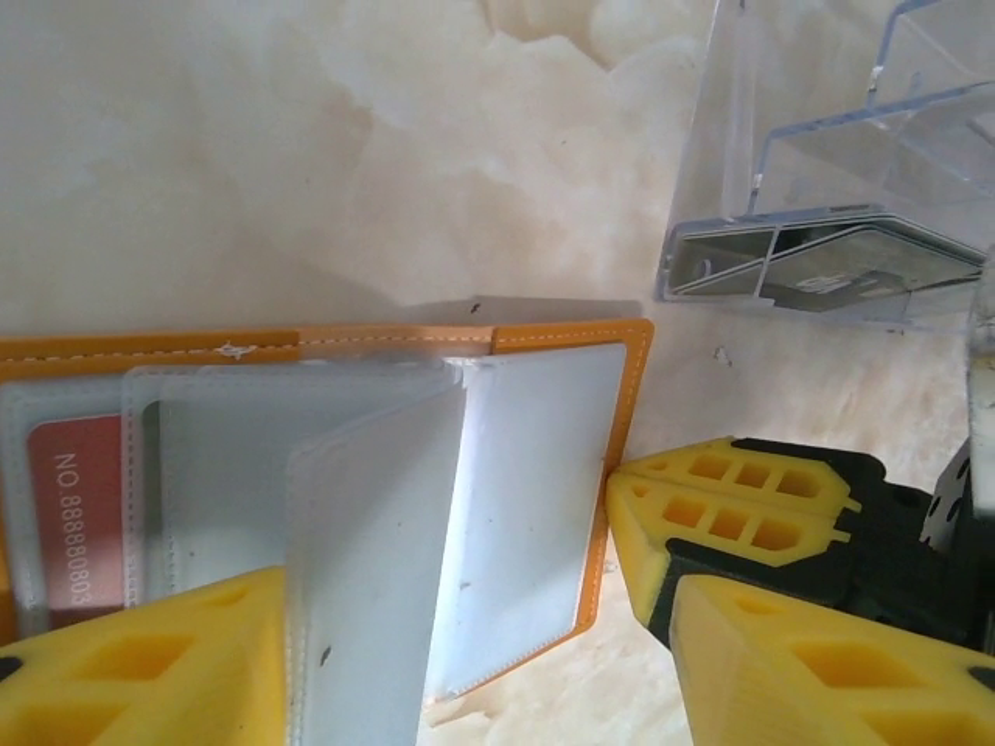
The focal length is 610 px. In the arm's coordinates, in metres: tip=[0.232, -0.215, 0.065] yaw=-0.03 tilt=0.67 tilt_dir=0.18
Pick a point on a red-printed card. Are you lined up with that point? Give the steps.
Red-printed card: at (73, 454)
Spot straight below the gripper: (407, 528)
Offset right in the picture ~ -0.048 m
Offset up in the picture ~ 0.020 m
Picture right, in the arm's axes = (cos(yaw), sin(yaw)) = (cos(-0.03), sin(-0.03)) = (1.000, -0.030)
Picture up, in the arm's axes = (-sin(yaw), cos(yaw)) = (0.030, 1.000)
Move = offset right * picture right + offset up * picture up = -0.048 * (1.000, -0.030) + 0.020 * (0.030, 1.000) = (-0.047, 0.021) m
Target = tip + move = (0.232, -0.215) + (-0.047, 0.021) = (0.185, -0.194) m
Length of the move = sqrt((-0.047)**2 + 0.021**2) = 0.051 m
Lined up (within 0.02 m)? 0.051 >= 0.02, so no
